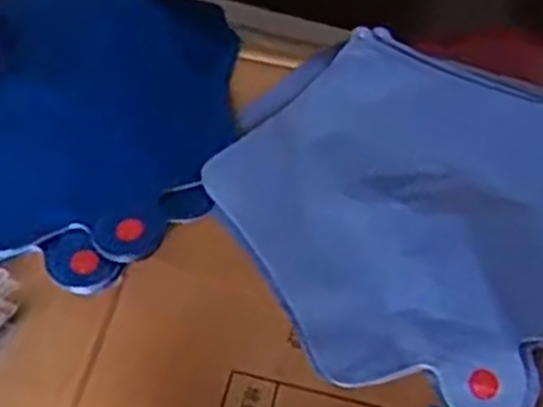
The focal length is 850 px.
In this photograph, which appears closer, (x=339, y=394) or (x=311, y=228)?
(x=339, y=394)

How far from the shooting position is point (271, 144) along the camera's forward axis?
0.55m

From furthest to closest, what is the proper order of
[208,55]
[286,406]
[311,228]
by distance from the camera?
[208,55], [311,228], [286,406]

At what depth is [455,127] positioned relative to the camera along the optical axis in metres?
0.57

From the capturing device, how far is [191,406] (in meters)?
0.47

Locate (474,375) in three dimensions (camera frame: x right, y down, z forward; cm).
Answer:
(10.9, 9.2, 46.2)

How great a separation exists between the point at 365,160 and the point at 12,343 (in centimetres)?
24.2

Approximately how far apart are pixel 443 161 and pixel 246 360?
188mm

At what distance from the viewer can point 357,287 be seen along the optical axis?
497 millimetres

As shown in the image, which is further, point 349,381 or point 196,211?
point 196,211

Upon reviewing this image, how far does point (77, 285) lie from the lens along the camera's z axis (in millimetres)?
489

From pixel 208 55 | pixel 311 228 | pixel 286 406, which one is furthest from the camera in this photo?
pixel 208 55

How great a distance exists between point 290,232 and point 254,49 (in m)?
0.17

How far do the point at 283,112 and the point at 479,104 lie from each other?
0.14m

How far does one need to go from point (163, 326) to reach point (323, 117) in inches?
7.00

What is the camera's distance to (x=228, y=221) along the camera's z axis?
518 mm

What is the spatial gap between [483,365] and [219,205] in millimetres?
179

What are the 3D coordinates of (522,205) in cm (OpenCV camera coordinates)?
(16.0, 0.1, 54.3)

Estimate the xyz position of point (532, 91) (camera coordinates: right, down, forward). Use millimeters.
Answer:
(184, -79, 595)

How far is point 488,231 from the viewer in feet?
1.74

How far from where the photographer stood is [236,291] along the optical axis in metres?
0.50

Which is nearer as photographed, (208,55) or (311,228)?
(311,228)

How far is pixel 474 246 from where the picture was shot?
0.52 m
